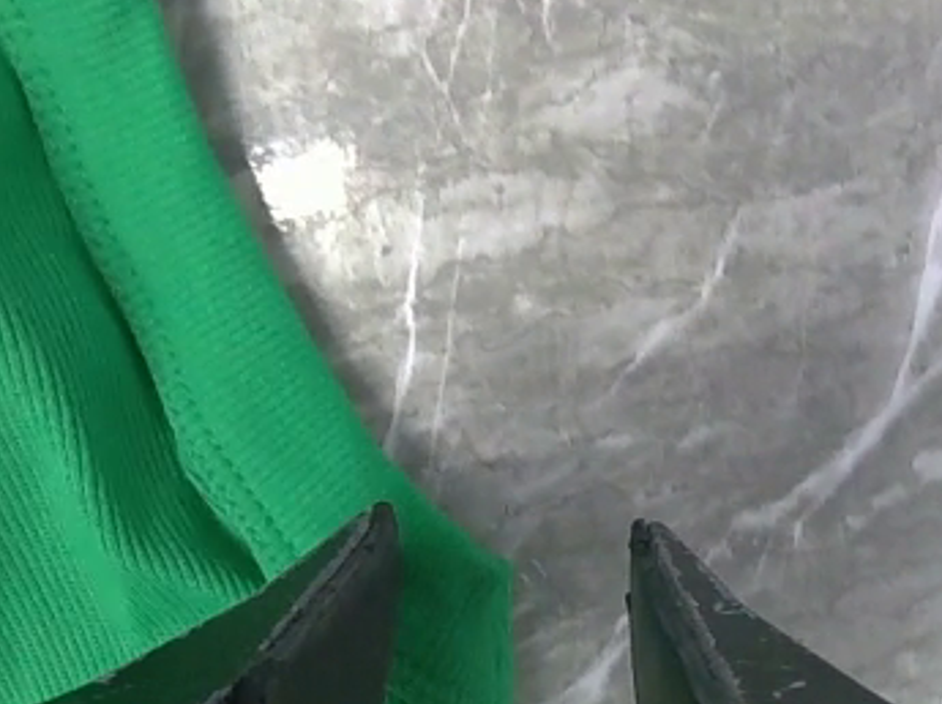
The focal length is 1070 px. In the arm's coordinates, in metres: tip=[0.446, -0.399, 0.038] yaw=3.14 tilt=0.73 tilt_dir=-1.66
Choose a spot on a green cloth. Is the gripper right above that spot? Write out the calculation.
Green cloth: pixel (20, 418)
Going straight down, the gripper lands at: (507, 506)
Gap right in the picture ~ -0.063 m
Gap up in the picture ~ 0.019 m
Picture right, in the arm's axes = (cos(yaw), sin(yaw)) = (cos(3.14), sin(3.14)) = (-1.000, 0.002)
Picture up, in the arm's axes = (-sin(yaw), cos(yaw)) = (-0.002, -1.000)
Move = gap right * picture right + gap up * picture up = -0.063 * (-1.000, 0.002) + 0.019 * (-0.002, -1.000) = (0.063, -0.019) m
Goal = tip + move = (0.446, -0.399) + (0.063, -0.019) = (0.509, -0.418) m
Distance to move = sqrt(0.063**2 + (-0.019)**2) = 0.066 m
Lined up (within 0.02 m)? 0.066 >= 0.02, so no
